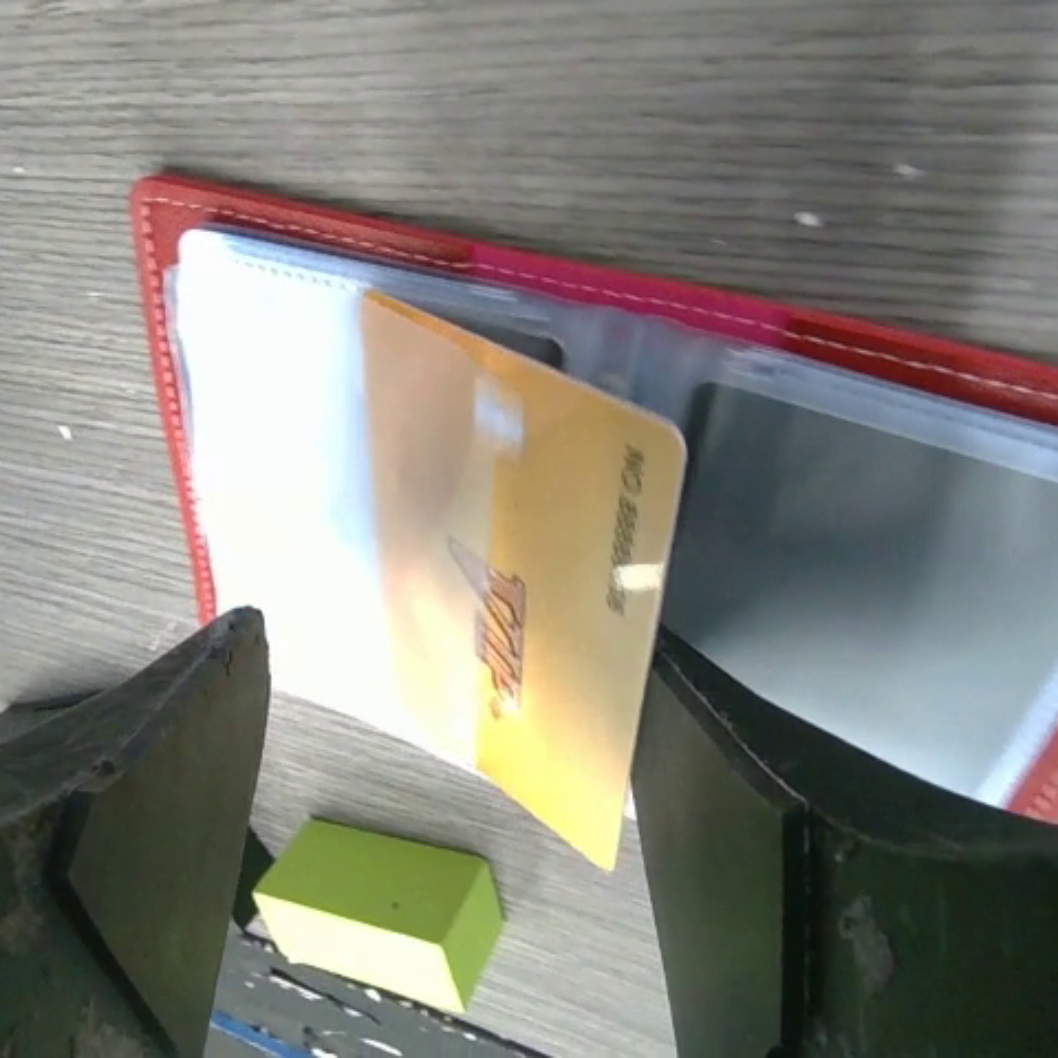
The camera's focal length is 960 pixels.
Operator: In 'the tan-orange credit card at pixel (523, 468) is ___ the camera than the green block at pixel (382, 909)', which phrase, closer to or farther from, would make the sentence wrong?
1: farther from
2: closer to
Robot: 1: farther from
Operator: Suppose a cable pulls the green block at pixel (382, 909) and the tan-orange credit card at pixel (523, 468) toward the lens at the same speed. Does the tan-orange credit card at pixel (523, 468) arrive first?
1: no
2: yes
Robot: 2: yes
